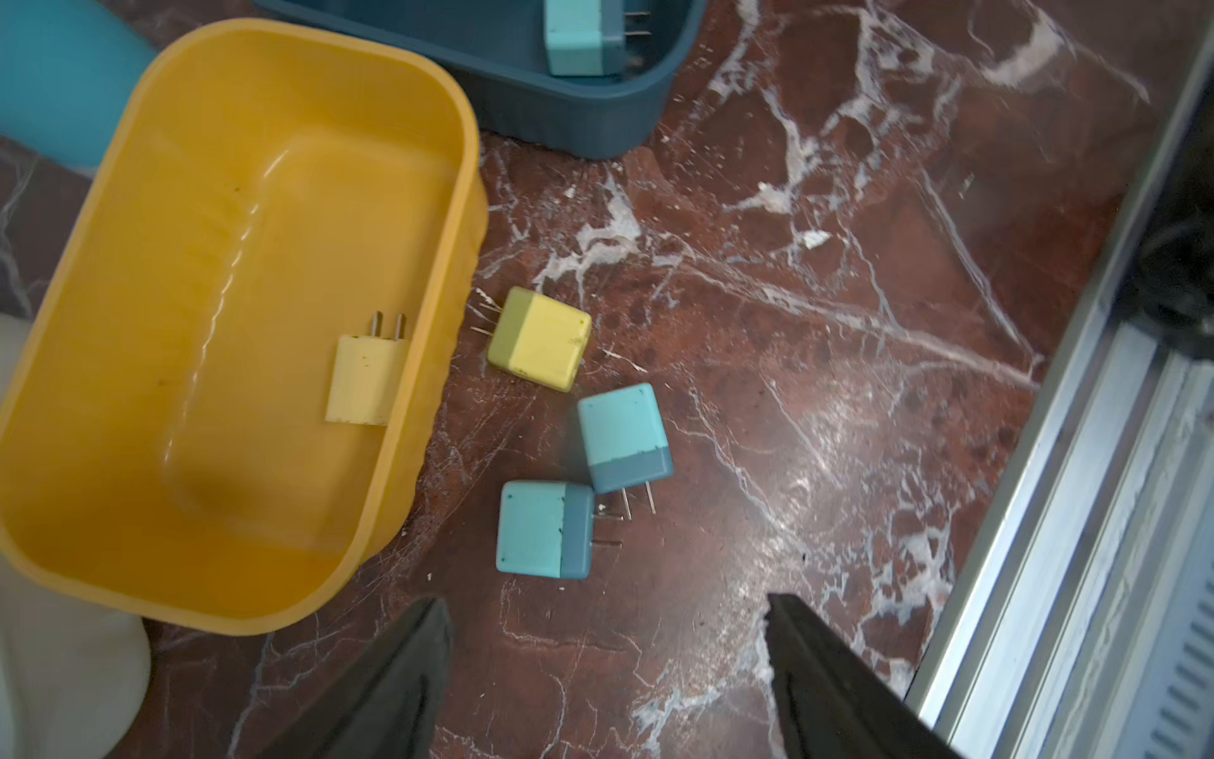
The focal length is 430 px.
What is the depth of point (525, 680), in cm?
22.0
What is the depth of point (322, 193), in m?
0.255
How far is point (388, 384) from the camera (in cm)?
21.2
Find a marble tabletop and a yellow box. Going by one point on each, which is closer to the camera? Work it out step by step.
Marble tabletop: at (822, 394), depth ≈ 24.2 cm
Yellow box: at (460, 196), depth ≈ 18.8 cm
Compare the depths: 18.8 < 24.2
Answer: yellow box
